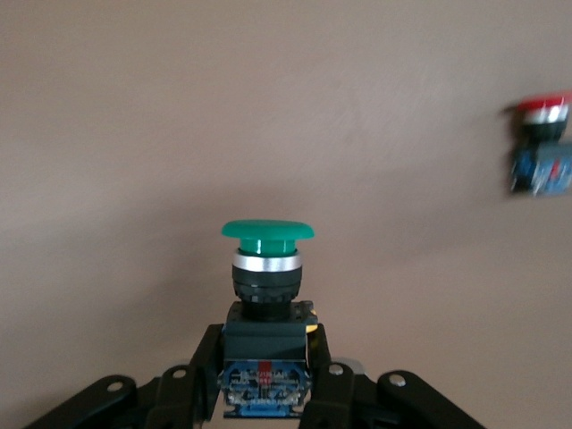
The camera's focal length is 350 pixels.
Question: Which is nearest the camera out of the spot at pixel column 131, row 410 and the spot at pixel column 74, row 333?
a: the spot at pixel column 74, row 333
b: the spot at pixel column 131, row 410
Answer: b

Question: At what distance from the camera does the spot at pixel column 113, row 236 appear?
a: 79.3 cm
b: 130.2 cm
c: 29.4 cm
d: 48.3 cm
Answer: c

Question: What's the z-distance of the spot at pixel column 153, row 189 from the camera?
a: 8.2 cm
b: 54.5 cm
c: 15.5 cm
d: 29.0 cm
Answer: d

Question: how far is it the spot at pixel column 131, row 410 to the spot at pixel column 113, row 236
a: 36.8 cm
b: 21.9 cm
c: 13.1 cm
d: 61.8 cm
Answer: b

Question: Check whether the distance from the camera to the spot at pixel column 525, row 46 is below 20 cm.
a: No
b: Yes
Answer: a

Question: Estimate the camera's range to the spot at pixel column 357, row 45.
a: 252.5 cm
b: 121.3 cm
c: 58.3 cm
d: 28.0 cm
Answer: d

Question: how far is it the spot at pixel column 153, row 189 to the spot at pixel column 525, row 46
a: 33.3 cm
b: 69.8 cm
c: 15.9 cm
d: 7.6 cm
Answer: a

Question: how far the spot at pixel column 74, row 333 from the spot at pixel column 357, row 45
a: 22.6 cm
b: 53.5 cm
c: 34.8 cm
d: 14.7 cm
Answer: c

